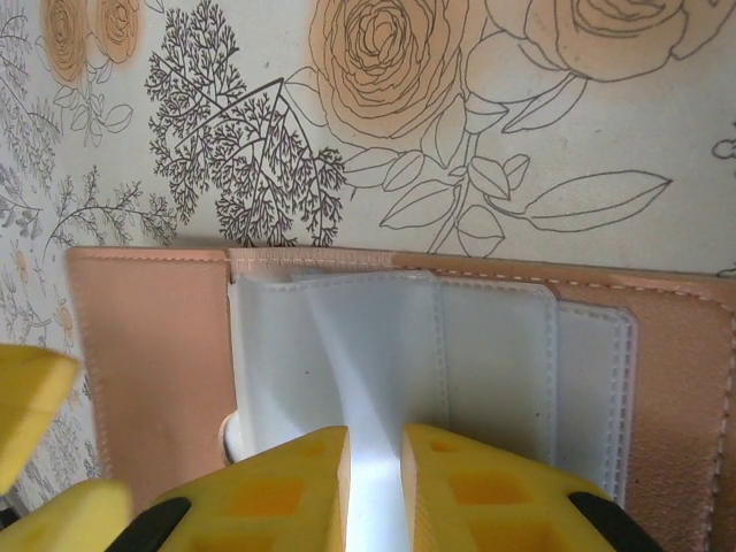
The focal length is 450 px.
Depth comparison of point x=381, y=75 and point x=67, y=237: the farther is point x=67, y=237.
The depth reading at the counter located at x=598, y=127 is 7 cm.
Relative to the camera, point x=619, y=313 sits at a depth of 7 cm.
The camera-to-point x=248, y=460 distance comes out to 7 cm.
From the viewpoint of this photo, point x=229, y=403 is 13 cm away.
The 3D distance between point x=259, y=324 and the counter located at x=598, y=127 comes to 9 cm.
